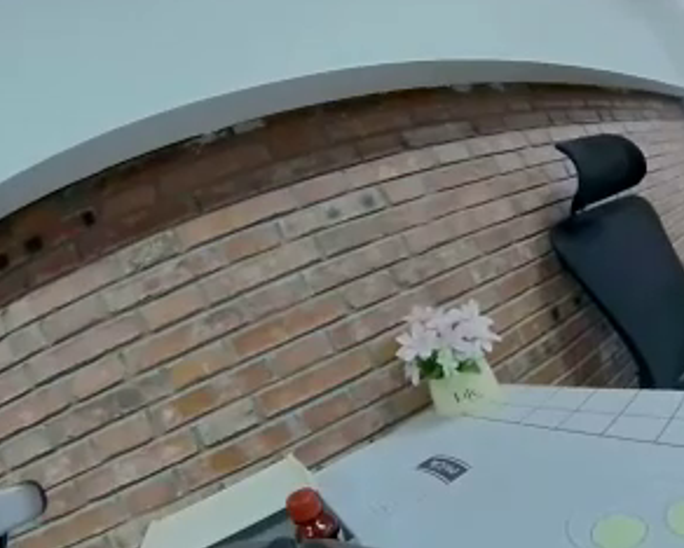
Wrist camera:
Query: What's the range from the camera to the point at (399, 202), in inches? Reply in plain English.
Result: Measured from the camera, the point at (399, 202) is 32 in away.
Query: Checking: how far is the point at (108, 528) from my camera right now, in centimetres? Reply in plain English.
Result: Seen from the camera, the point at (108, 528) lies at a depth of 44 cm.
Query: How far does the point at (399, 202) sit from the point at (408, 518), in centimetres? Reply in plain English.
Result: Taking depth into account, the point at (408, 518) and the point at (399, 202) are 64 cm apart.
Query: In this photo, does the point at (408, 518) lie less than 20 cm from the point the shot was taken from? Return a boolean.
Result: false
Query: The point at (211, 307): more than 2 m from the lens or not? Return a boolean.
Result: false
